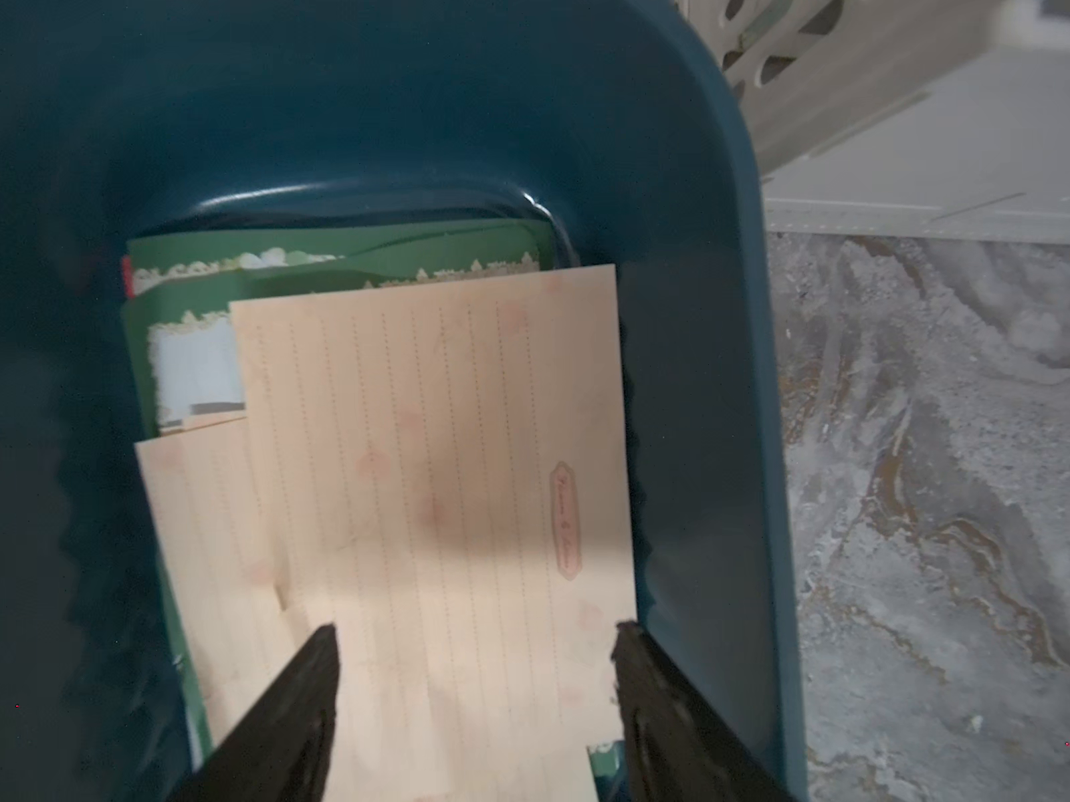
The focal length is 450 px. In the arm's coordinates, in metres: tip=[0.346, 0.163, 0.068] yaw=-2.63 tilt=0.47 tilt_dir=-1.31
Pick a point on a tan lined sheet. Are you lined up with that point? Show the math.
Tan lined sheet: pixel (435, 402)
Going straight down, the gripper lands at: (469, 579)
Offset right in the image ≈ -0.011 m
Offset up in the image ≈ 0.048 m
Image right, in the arm's axes = (cos(yaw), sin(yaw)) = (cos(-2.63), sin(-2.63)) = (-0.872, -0.490)
Image up, in the arm's axes = (-sin(yaw), cos(yaw)) = (0.490, -0.872)
Move = offset right × image right + offset up × image up = -0.011 × (-0.872, -0.490) + 0.048 × (0.490, -0.872) = (0.033, -0.036) m
New position = tip + move = (0.346, 0.163) + (0.033, -0.036) = (0.379, 0.127) m
Length of the move = √(0.033² + (-0.036)²) = 0.049 m
Lined up (within 0.02 m)? 0.049 ≥ 0.02, so no
